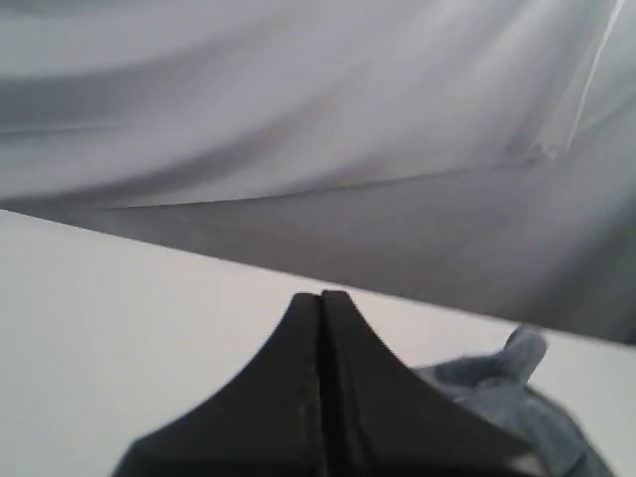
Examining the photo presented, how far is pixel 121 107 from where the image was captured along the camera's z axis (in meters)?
1.032

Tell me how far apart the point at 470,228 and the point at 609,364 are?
463 mm

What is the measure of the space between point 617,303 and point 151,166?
1156 millimetres

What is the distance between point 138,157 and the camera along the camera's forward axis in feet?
3.537

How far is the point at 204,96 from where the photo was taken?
40.00 inches

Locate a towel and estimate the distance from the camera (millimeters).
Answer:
[516, 407], 479 millimeters

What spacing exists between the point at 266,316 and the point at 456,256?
67.0 cm

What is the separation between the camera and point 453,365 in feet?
1.773

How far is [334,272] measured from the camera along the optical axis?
1197 millimetres

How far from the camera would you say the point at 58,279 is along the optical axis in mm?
615

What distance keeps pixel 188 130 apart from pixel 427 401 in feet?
3.424

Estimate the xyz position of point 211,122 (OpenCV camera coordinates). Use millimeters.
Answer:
(-223, -199, 1039)

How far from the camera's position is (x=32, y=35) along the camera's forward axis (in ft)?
3.184

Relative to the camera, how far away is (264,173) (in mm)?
1096

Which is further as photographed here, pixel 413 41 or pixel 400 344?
pixel 413 41

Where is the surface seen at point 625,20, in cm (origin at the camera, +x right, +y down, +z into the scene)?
(58.2, -36.9, 92.9)

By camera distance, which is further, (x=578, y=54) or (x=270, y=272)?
(x=578, y=54)

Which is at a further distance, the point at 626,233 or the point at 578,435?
the point at 626,233
